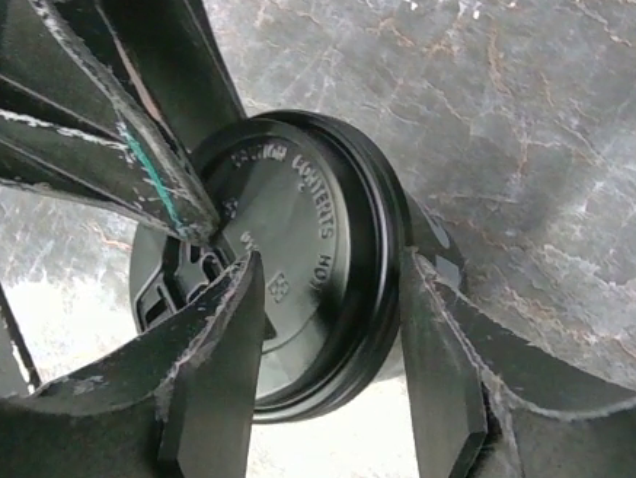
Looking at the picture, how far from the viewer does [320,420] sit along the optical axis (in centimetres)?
26.8

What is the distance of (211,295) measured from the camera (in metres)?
0.117

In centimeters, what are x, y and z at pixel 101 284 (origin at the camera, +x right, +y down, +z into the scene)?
(-12.0, 2.5, 35.4)

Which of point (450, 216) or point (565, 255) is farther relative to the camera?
point (450, 216)

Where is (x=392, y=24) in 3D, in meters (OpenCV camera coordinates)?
(0.035, -0.099, 0.284)

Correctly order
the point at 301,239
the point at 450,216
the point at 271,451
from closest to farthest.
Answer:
the point at 301,239 < the point at 450,216 < the point at 271,451

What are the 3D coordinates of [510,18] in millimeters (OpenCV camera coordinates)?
(80, -92, 254)

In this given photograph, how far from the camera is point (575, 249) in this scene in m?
0.226

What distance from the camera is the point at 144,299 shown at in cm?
19.0

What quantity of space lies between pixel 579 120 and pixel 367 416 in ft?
0.468

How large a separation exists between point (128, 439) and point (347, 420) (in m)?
0.217

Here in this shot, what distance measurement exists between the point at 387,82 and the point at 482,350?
0.689ft

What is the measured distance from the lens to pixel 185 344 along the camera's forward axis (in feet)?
0.301

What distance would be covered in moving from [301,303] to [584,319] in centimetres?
11.7

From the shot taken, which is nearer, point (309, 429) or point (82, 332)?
point (309, 429)

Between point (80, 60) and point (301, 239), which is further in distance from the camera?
point (301, 239)

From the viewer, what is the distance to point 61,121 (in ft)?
0.522

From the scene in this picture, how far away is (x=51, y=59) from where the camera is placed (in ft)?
0.494

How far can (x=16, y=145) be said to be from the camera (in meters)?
0.172

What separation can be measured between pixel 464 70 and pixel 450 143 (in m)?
0.032

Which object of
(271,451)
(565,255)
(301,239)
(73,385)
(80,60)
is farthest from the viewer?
(271,451)

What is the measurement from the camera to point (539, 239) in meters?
0.233

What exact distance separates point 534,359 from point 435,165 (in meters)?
0.182
